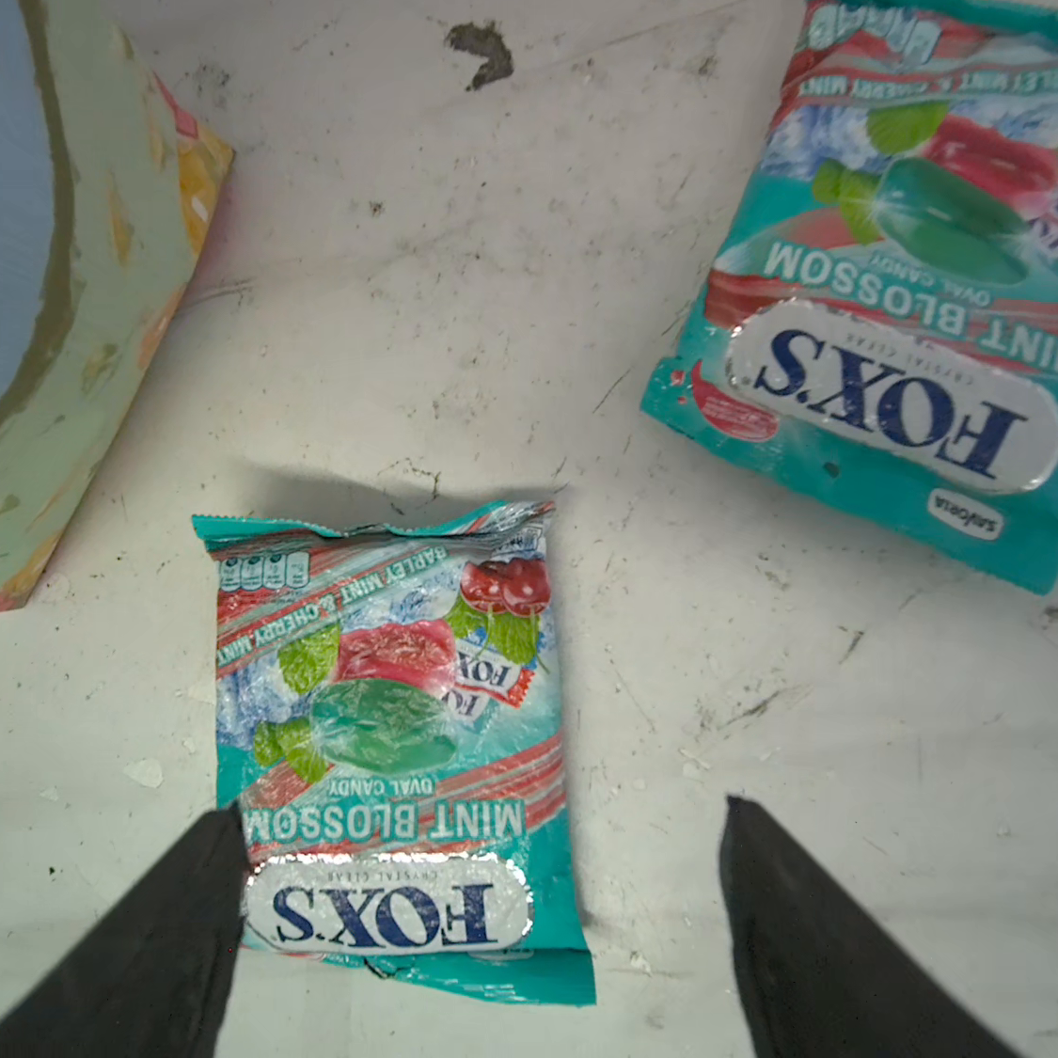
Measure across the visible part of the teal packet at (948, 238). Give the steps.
Actual size ≈ 16.5 cm
Edge pixels: (841, 508), (1040, 8)
Size in pixels = √((1040 − 841)² + (508 − 8)²) = 538 px
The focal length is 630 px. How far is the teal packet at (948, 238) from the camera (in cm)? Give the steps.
Depth = focal length × actual size ÷ size in pixels = 630 × 16.5 ÷ 538 = 19.3 cm
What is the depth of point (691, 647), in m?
0.227
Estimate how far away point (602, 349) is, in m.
0.241
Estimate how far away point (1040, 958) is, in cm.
20.1
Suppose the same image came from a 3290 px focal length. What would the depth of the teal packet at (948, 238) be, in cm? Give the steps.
Depth = focal length × actual size ÷ size in pixels = 3290 × 16.5 ÷ 538 = 100.9 cm
